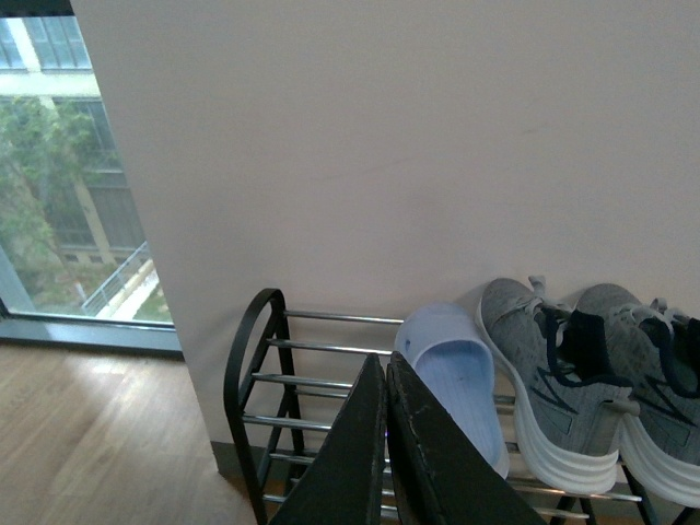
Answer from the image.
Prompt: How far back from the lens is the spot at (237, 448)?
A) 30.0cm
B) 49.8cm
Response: B)

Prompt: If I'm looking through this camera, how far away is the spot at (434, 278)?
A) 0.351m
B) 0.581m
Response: B)

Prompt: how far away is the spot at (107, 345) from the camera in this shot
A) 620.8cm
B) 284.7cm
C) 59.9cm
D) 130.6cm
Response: D)

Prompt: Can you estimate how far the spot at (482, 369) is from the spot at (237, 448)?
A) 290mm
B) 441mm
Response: A)

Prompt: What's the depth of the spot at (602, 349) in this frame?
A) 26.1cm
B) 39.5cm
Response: B)

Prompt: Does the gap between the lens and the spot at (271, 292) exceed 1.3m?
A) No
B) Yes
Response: A)

